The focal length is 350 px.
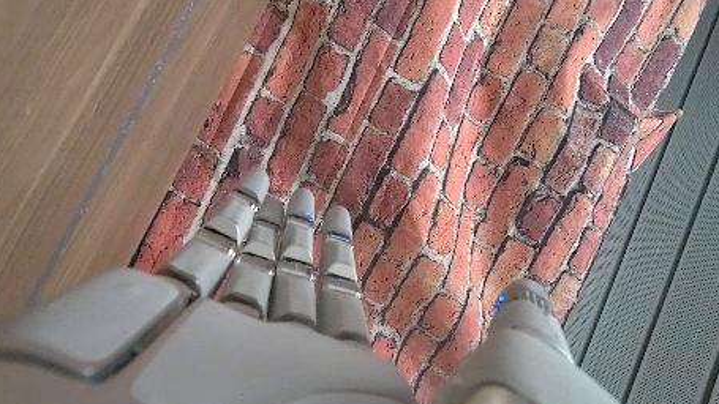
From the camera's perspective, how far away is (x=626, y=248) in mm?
1550

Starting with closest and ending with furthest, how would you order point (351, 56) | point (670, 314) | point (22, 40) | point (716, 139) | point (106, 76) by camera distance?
point (22, 40), point (106, 76), point (351, 56), point (670, 314), point (716, 139)

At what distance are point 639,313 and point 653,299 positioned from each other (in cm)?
6.5

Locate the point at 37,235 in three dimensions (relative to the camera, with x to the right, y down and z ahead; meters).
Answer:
(-0.274, 0.026, 0.271)

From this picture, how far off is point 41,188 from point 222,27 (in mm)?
316

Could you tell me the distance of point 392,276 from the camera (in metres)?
0.720

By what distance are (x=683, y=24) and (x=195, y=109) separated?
107.5 cm

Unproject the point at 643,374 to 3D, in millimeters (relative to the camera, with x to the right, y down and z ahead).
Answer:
(967, 555, 1252)

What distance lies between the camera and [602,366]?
1.368 m

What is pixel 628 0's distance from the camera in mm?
870

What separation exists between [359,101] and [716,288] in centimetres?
135.3

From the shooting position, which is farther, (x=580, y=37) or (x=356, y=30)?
(x=580, y=37)

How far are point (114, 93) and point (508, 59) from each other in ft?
2.461

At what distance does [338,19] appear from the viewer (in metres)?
0.679

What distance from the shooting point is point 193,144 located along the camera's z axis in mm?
628

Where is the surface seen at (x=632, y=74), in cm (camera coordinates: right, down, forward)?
(60.6, -25.6, 89.0)

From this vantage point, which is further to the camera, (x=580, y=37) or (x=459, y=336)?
(x=580, y=37)

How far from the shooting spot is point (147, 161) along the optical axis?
43.7 cm

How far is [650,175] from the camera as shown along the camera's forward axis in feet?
5.353

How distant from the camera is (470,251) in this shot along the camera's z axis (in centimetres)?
77.3

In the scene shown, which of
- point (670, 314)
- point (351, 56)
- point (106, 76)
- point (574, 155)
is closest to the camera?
point (106, 76)

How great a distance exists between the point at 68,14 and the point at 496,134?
0.750 m

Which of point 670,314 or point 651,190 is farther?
point 651,190
